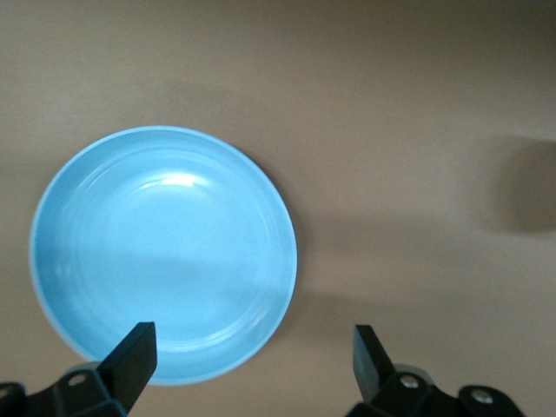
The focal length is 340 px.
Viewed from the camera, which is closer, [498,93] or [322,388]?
[498,93]

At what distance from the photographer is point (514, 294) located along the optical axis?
11.19 inches

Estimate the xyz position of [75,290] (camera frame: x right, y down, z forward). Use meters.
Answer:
(-0.163, 0.064, 0.266)

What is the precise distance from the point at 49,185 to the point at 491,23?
1.175 ft

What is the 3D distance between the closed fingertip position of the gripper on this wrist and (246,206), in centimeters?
11.9

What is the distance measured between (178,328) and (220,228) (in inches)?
3.58

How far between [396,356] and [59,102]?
0.346 metres

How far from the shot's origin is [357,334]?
5.50 inches

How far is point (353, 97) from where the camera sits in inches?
10.41

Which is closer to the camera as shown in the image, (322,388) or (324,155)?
(324,155)

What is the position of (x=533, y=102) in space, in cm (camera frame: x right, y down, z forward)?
(20.4, -8.7, 26.7)

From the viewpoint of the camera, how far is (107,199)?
262mm

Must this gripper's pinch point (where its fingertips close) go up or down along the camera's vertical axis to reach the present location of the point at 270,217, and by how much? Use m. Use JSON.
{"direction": "up", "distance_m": 0.054}

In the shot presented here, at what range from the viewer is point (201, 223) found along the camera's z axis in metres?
0.267

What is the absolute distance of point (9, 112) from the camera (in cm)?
26.1

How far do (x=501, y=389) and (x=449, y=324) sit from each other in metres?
0.079

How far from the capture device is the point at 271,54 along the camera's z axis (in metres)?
0.260

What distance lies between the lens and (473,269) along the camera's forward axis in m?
0.281

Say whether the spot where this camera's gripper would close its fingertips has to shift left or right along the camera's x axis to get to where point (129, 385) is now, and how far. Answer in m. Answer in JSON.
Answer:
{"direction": "left", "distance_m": 0.045}

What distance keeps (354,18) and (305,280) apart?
211 millimetres

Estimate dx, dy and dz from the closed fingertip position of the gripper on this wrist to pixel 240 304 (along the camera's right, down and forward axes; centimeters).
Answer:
(-2.2, 1.7, 10.9)

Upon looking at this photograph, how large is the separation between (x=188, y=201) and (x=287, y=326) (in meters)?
0.132

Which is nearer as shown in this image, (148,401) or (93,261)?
(93,261)

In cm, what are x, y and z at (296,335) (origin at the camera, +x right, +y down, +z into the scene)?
(1.4, 10.7, 28.5)

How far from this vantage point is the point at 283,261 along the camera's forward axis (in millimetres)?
264
